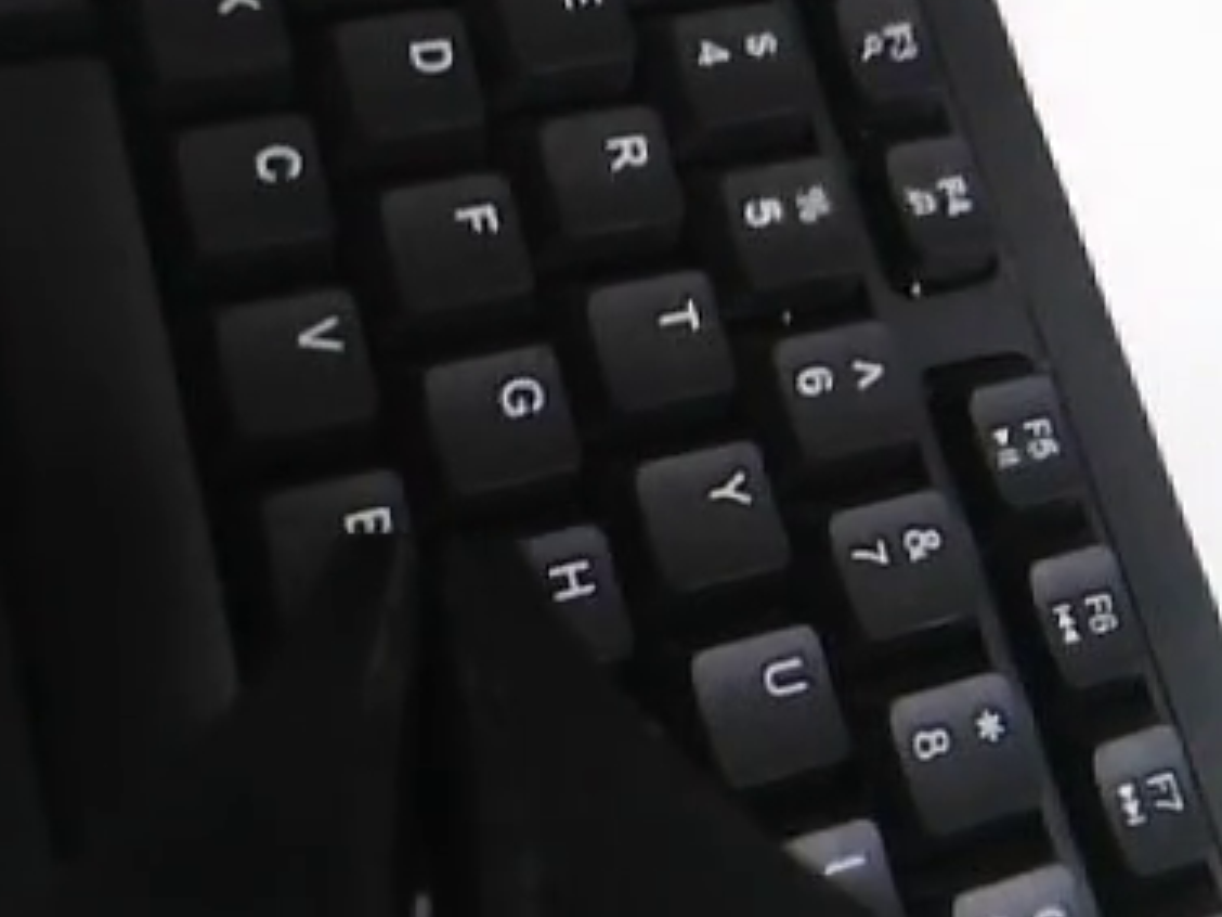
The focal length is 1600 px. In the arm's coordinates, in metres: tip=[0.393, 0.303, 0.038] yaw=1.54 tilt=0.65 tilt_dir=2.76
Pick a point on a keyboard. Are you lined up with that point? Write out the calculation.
Keyboard: at (339, 50)
Going straight down, the gripper lands at: (331, 726)
Gap right in the image ≈ -0.001 m
Gap up in the image ≈ 0.068 m
Image right, in the arm's axes = (cos(yaw), sin(yaw)) = (cos(1.54), sin(1.54)) = (0.031, 1.000)
Image up, in the arm's axes = (-sin(yaw), cos(yaw)) = (-1.000, 0.031)
Move = gap right × image right + gap up × image up = -0.001 × (0.031, 1.000) + 0.068 × (-1.000, 0.031) = (-0.068, 0.001) m
Goal = tip + move = (0.393, 0.303) + (-0.068, 0.001) = (0.325, 0.304) m
Length of the move = √((-0.068)² + 0.001²) = 0.068 m
Lined up (within 0.02 m)? 0.068 ≥ 0.02, so no
